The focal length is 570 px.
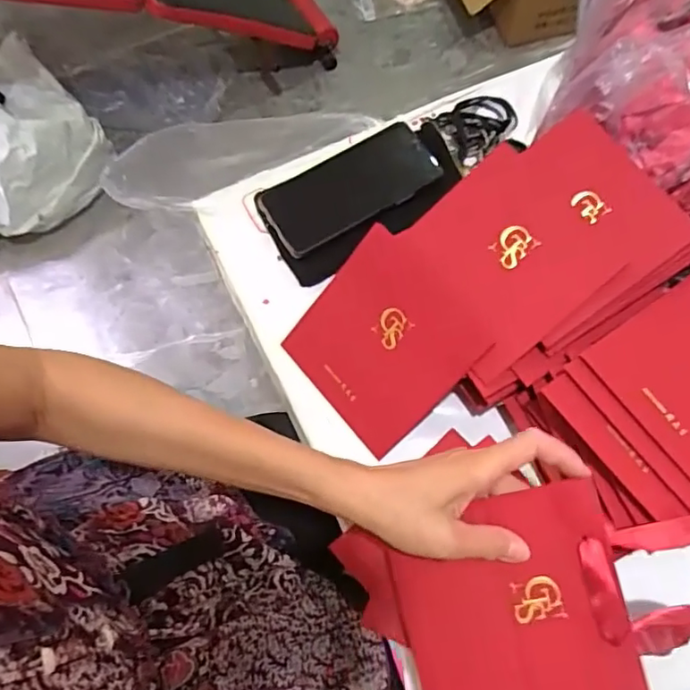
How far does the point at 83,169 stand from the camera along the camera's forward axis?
5.108ft

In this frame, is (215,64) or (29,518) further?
(215,64)

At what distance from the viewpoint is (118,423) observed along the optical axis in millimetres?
372

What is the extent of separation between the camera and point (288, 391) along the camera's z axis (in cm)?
51.3

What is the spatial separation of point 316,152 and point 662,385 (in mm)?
402

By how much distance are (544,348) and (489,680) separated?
0.779 feet

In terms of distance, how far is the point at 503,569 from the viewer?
1.169 feet

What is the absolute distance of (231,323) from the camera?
1.462 m

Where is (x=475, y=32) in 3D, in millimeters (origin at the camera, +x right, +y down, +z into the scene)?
(412, -956, 1832)

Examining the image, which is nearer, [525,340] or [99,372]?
[99,372]

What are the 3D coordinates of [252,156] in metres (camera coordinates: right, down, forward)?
(-0.103, -0.212, 0.688)

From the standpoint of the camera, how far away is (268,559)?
1.748 feet

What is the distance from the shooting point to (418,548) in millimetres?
336

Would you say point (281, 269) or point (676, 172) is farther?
point (281, 269)

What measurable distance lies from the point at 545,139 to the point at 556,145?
1.3cm

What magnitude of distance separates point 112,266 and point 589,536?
1.479 meters

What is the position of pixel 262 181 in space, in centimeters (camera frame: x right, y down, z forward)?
(-8.0, -16.1, 59.8)

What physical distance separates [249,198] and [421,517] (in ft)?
1.246

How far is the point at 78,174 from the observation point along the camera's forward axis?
1.550 m

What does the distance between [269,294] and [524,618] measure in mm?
351

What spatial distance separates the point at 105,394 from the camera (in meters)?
0.372

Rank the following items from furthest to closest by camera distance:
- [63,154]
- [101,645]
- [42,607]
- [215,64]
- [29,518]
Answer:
[215,64], [63,154], [29,518], [101,645], [42,607]

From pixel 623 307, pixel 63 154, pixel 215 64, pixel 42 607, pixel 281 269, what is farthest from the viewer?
pixel 215 64
